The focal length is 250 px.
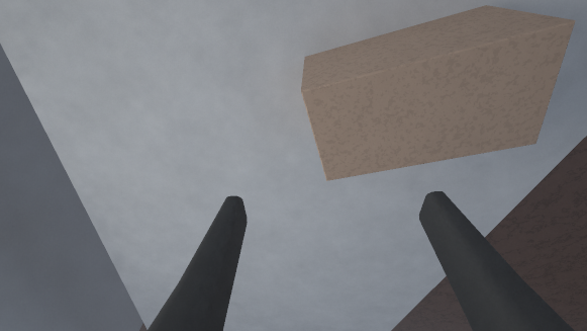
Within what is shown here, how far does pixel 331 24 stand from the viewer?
18.9 cm

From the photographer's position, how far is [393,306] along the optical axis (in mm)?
460

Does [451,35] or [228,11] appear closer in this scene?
[451,35]

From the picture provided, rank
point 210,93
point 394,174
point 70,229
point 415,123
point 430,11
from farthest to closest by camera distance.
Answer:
1. point 70,229
2. point 394,174
3. point 210,93
4. point 430,11
5. point 415,123

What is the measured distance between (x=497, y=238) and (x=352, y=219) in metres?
1.771

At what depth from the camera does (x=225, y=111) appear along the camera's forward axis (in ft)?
0.789

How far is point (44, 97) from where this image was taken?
0.244 metres

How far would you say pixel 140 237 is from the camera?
0.376m

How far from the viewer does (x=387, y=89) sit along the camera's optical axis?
0.455 ft

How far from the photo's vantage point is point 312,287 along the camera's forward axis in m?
0.437

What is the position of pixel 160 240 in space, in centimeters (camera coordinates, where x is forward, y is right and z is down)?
(37.8, -19.8, 11.1)

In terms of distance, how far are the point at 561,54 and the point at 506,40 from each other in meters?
0.030

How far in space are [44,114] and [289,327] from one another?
55.2 centimetres

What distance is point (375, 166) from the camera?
0.172 m

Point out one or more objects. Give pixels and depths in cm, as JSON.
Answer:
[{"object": "box", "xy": [433, 90], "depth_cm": 13.7}]

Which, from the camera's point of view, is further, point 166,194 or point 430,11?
point 166,194

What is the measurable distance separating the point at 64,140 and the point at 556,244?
2.363 meters

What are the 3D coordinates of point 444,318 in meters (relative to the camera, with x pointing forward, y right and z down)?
(2.267, 1.374, 1.389)
